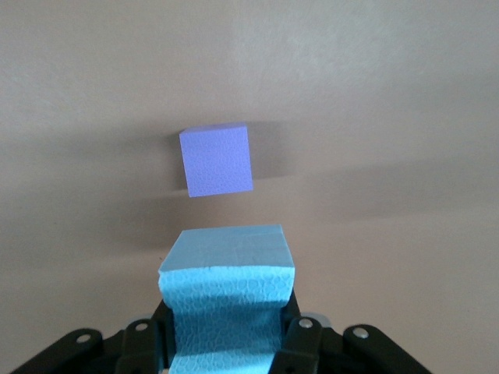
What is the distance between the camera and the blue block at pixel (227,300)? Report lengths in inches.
5.5in.

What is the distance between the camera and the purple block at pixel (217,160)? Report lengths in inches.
10.5in.

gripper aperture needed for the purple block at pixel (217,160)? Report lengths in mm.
59mm.

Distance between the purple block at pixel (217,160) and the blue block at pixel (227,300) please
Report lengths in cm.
14.9cm.

